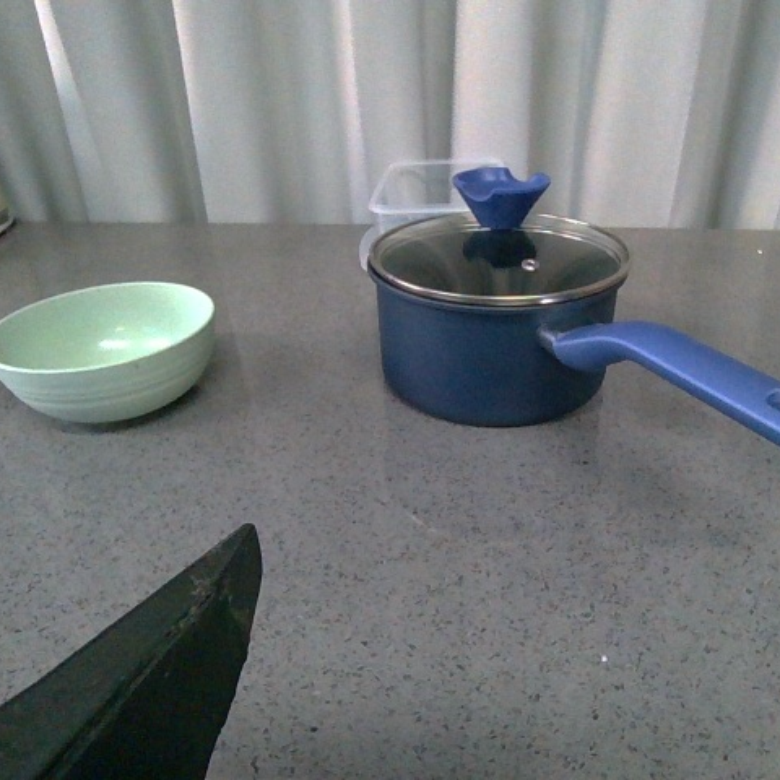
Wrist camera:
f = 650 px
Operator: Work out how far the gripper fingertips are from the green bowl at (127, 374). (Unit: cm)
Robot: From the fingertips, the distance to the green bowl at (127, 374) comes to 33.6 centimetres.
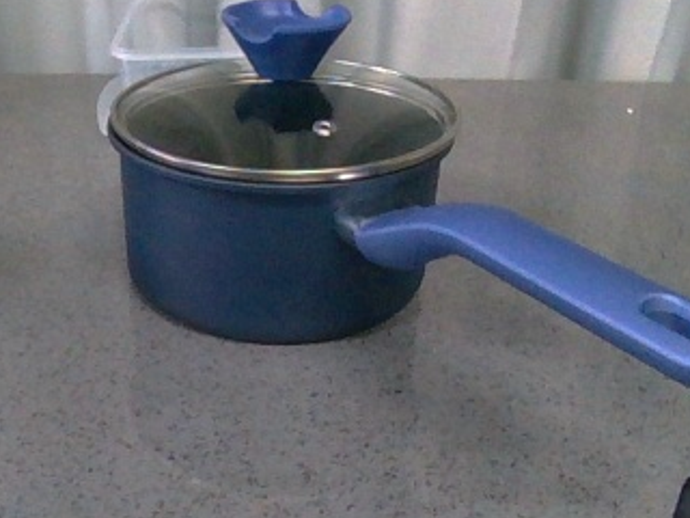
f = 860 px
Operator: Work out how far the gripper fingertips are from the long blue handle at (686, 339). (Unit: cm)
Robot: From the fingertips, the distance to the long blue handle at (686, 339) comes to 18.4 centimetres.
